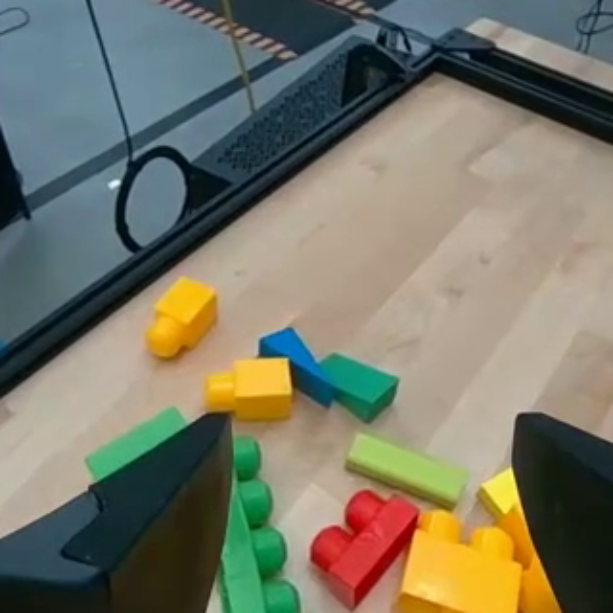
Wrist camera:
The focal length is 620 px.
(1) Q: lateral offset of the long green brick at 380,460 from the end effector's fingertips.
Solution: Right 31 millimetres
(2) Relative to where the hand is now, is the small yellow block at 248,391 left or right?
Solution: Left
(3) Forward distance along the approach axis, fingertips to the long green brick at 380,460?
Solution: About 259 millimetres
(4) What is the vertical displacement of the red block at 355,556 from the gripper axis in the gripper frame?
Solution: Down 176 millimetres
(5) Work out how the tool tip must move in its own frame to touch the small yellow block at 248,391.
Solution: Left 56 millimetres, down 115 millimetres, forward 280 millimetres
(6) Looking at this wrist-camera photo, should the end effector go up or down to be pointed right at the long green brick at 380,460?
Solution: Down
